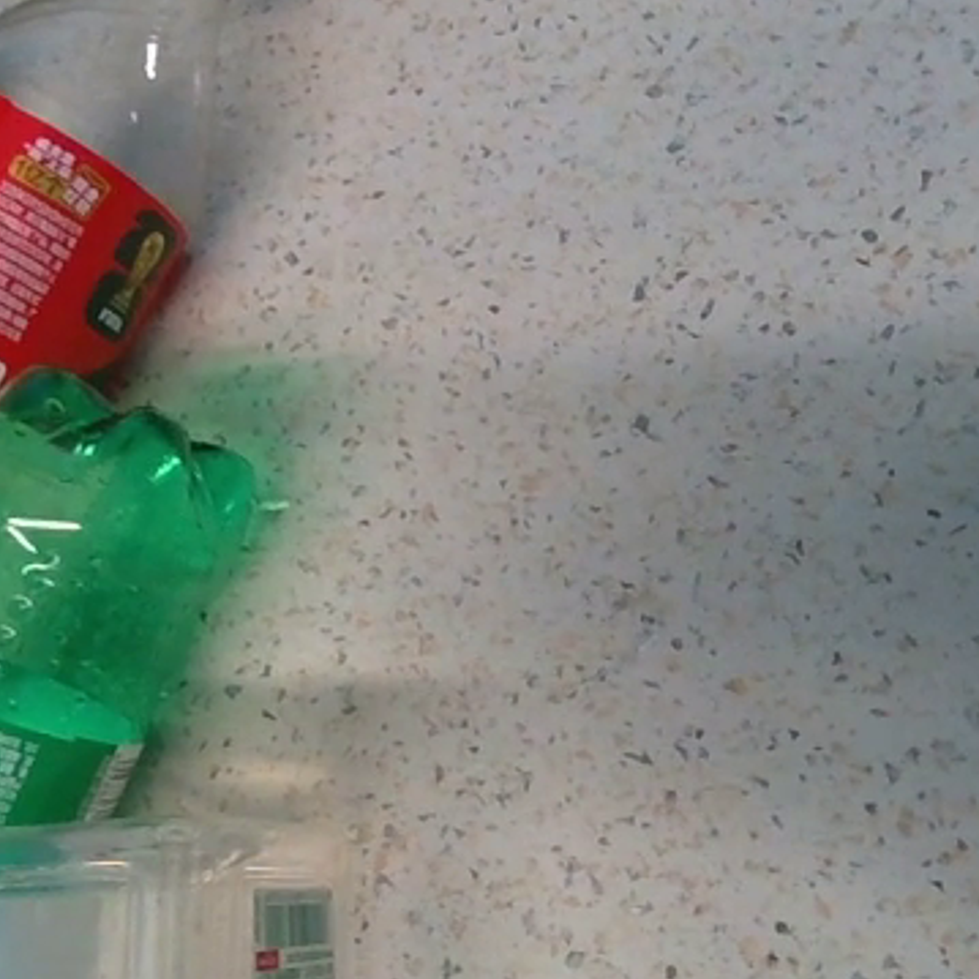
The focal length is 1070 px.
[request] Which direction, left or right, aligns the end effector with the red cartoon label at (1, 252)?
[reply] Left
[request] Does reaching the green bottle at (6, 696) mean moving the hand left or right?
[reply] Left
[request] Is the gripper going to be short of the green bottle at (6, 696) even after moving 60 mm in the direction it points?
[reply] Yes
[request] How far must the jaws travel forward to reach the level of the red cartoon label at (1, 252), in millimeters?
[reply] 174 mm
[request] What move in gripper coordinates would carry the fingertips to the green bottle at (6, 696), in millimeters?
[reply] 92 mm left / 52 mm down / 101 mm forward
